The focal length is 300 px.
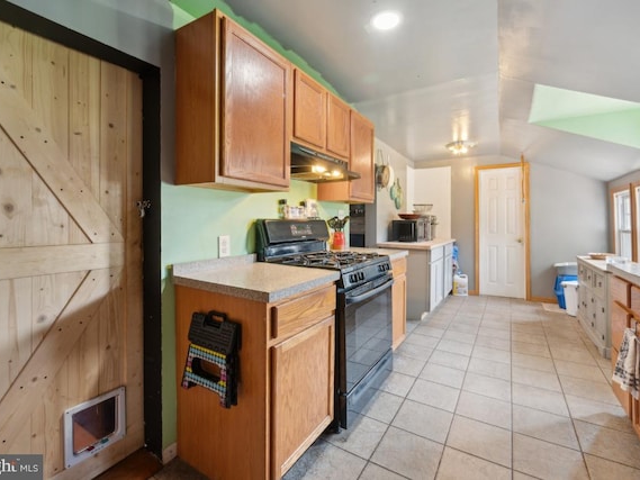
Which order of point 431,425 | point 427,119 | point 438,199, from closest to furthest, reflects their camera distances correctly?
point 431,425 < point 427,119 < point 438,199

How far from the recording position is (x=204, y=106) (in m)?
1.42

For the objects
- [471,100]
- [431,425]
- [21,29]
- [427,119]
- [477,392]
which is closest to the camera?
[21,29]

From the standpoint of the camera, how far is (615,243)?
12.7 ft

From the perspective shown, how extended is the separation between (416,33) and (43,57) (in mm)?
1888

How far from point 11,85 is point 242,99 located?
86cm

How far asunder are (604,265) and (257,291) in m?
3.37

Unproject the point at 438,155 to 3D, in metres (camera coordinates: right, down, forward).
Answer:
(1.95, -1.39, 4.92)

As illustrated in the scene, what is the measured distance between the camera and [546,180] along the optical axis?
4428mm

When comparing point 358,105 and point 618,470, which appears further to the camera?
point 358,105

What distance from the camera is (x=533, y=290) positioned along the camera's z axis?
4.49 meters

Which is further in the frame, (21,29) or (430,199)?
(430,199)

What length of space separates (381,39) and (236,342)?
1.97 meters

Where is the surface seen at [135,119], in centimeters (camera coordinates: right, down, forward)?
(-92, -60, 153)

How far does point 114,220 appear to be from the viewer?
4.78ft

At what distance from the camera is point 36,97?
4.00ft

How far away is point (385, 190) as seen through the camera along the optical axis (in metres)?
4.01

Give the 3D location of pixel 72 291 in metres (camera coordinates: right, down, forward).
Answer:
(-1.08, 0.23, 1.34)

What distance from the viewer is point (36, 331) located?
49.1 inches

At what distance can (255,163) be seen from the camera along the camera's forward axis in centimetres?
159

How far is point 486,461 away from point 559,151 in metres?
3.70

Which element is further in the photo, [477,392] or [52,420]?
[477,392]

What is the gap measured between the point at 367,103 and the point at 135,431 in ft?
9.98
